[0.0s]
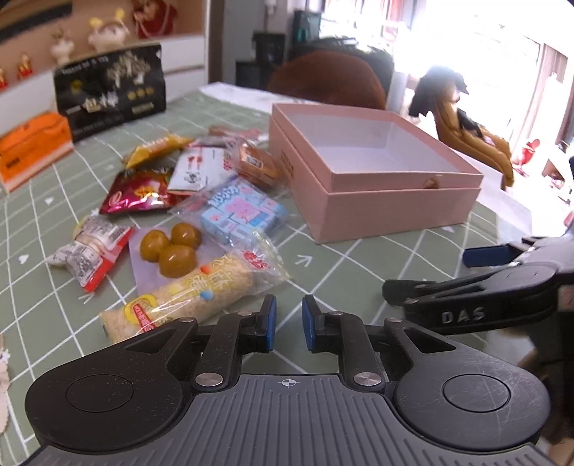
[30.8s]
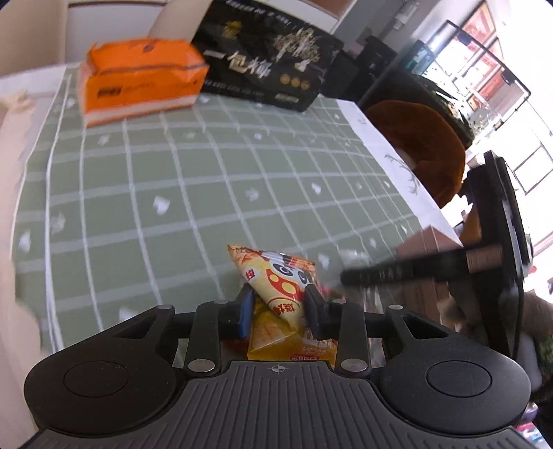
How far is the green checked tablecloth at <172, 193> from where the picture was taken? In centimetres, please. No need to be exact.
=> 23cm.
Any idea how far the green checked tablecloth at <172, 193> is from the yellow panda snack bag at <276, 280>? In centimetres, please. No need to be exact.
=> 15cm.
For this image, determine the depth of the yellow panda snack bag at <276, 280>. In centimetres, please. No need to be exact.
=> 13cm.
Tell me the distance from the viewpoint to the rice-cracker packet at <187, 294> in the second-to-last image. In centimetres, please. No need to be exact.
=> 15cm.
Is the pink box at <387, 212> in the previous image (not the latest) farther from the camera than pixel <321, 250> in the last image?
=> No.
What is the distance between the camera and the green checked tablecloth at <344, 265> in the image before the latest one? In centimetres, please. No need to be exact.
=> 21cm.
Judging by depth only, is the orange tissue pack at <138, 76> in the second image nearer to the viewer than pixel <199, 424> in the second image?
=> No.
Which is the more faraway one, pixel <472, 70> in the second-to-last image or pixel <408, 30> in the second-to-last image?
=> Pixel <472, 70> in the second-to-last image.
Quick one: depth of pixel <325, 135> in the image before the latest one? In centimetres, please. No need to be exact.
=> 37cm.
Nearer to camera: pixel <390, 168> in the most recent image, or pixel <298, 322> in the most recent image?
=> Pixel <298, 322> in the most recent image.
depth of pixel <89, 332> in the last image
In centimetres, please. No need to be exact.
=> 14cm.
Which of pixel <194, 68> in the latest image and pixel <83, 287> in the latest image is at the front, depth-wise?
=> Pixel <83, 287> in the latest image.
